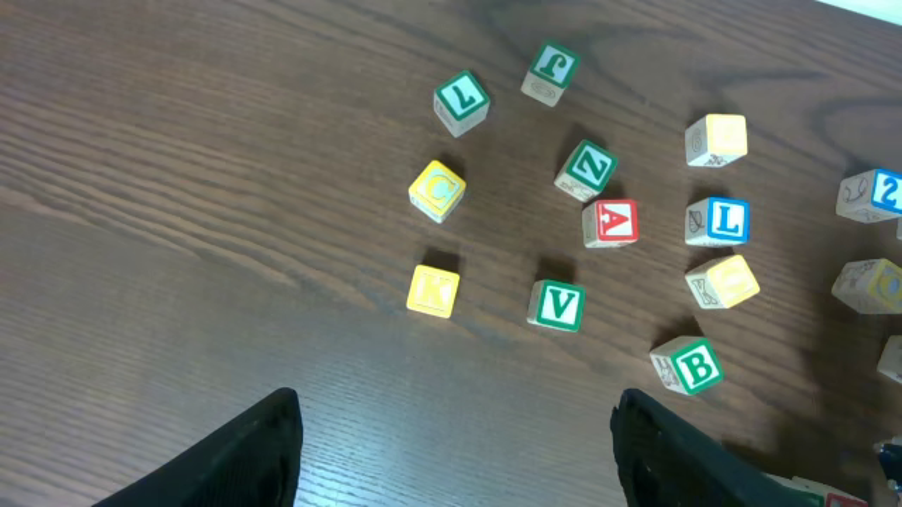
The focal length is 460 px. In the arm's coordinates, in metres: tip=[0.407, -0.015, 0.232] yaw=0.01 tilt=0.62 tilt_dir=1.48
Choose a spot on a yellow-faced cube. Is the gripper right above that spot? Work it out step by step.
Yellow-faced cube: pixel (433, 286)
Spot straight below the gripper: (428, 353)
Gap right in the picture ≈ 0.002 m
Gap up in the picture ≈ 0.045 m
Picture right, in the arm's axes = (cos(yaw), sin(yaw)) = (cos(0.01), sin(0.01)) = (1.000, 0.010)
Picture up, in the arm's axes = (-sin(yaw), cos(yaw)) = (-0.010, 1.000)
Move = gap right × picture right + gap up × picture up = 0.002 × (1.000, 0.010) + 0.045 × (-0.010, 1.000) = (0.002, 0.045) m
New position = tip + move = (0.407, -0.015) + (0.002, 0.045) = (0.409, 0.030) m
Length of the move = √(0.002² + 0.045²) = 0.045 m
Lined up (within 0.02 m)? 0.045 ≥ 0.02, so no
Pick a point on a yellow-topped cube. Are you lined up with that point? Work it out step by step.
Yellow-topped cube: pixel (722, 280)
Spot straight below the gripper: (428, 353)
Gap right in the picture ≈ 0.204 m
Gap up in the picture ≈ 0.053 m
Picture right, in the arm's axes = (cos(yaw), sin(yaw)) = (cos(0.01), sin(0.01)) = (1.000, 0.010)
Picture up, in the arm's axes = (-sin(yaw), cos(yaw)) = (-0.010, 1.000)
Move = gap right × picture right + gap up × picture up = 0.204 × (1.000, 0.010) + 0.053 × (-0.010, 1.000) = (0.203, 0.055) m
New position = tip + move = (0.407, -0.015) + (0.203, 0.055) = (0.610, 0.040) m
Length of the move = √(0.203² + 0.055²) = 0.210 m
Lined up (within 0.02 m)? 0.210 ≥ 0.02, so no
